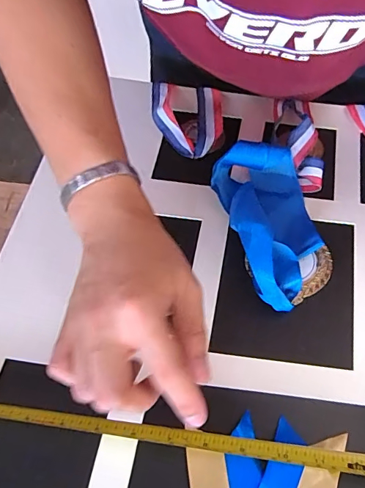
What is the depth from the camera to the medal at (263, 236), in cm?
35.8
